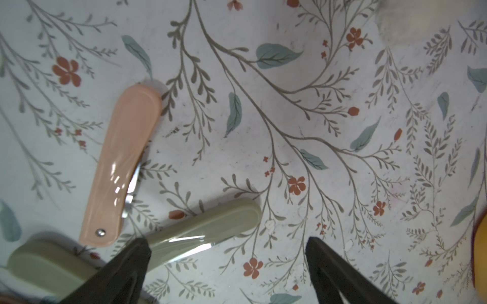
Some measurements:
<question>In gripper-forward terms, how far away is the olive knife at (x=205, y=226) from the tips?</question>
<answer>2.3 cm</answer>
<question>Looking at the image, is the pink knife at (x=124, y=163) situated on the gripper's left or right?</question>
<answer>left</answer>
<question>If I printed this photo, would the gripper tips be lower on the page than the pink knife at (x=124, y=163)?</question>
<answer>yes</answer>
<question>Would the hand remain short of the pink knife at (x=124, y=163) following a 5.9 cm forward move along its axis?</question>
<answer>no</answer>
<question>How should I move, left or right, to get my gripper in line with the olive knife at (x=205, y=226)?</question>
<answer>left</answer>
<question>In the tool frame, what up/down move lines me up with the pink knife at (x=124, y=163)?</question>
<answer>up 3.6 cm</answer>
